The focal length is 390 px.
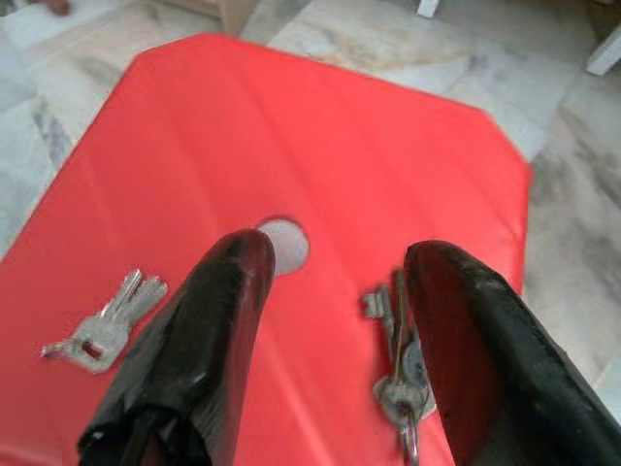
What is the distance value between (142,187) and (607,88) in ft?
3.385

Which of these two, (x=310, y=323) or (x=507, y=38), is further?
(x=507, y=38)

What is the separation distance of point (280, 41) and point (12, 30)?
55.3cm

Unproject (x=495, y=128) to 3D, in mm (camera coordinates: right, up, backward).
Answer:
(116, 64, -241)

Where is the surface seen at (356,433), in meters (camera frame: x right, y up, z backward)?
(0.021, -0.089, -0.171)

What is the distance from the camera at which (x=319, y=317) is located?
0.189 m

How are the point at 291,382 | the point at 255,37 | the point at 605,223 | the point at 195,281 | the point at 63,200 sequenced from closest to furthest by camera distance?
the point at 195,281, the point at 291,382, the point at 63,200, the point at 605,223, the point at 255,37

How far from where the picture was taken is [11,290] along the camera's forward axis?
18.5cm

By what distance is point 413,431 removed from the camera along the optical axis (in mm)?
173

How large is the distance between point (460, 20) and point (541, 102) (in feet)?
0.870

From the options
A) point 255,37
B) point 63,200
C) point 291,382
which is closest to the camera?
point 291,382

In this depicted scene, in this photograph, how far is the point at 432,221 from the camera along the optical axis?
0.698 feet

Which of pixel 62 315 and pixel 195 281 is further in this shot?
pixel 62 315

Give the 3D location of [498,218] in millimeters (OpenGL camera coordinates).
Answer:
(106, 7, -217)

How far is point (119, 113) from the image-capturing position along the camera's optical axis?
0.227m

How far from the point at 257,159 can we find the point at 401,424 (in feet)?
0.502

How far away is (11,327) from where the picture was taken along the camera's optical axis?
179 millimetres

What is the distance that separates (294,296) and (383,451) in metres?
0.079

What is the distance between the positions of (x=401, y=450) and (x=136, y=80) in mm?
249

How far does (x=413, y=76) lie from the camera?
824 mm

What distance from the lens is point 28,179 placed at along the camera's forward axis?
0.678m

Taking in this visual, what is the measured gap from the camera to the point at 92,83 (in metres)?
0.767

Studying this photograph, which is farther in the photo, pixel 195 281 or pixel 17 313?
pixel 17 313
